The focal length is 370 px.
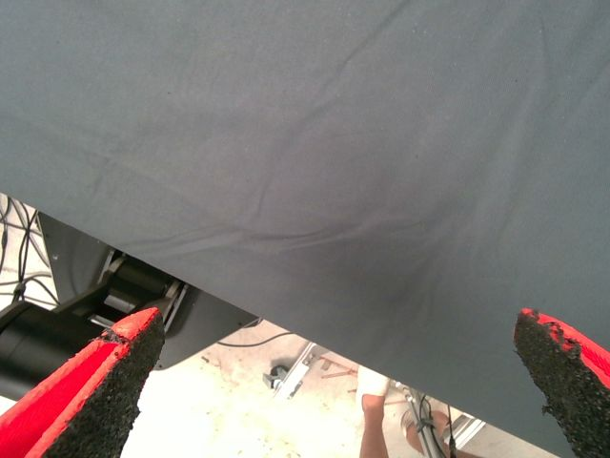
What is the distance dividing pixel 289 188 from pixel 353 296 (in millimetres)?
109

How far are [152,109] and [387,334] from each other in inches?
10.29

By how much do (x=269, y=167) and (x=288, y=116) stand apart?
0.04 m

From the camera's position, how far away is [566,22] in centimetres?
25.9

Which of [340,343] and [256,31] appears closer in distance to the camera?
[256,31]

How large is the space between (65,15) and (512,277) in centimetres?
38.7

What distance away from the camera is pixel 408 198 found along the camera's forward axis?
29.2 cm

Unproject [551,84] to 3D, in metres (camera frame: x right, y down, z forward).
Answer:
(0.180, -0.104, 0.271)

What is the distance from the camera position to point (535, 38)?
0.26m

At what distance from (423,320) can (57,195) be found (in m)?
0.31

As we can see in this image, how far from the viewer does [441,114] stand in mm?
270

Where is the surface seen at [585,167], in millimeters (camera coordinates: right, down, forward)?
(227, -47, 299)

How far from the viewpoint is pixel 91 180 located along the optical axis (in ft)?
0.87

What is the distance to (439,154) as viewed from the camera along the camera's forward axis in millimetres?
271

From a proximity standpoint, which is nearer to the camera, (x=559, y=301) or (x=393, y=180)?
(x=393, y=180)

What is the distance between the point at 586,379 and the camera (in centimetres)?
7.2

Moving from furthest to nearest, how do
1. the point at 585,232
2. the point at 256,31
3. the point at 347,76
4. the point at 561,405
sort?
the point at 585,232 > the point at 347,76 > the point at 256,31 > the point at 561,405

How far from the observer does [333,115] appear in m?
0.27

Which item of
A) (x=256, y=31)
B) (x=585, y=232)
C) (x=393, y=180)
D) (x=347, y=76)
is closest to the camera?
(x=256, y=31)

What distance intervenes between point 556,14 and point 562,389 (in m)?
0.28

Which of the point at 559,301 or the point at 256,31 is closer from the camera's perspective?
the point at 256,31

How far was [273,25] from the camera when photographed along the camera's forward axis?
0.24 meters

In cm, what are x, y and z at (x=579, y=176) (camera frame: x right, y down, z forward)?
(22.1, -3.9, 29.8)
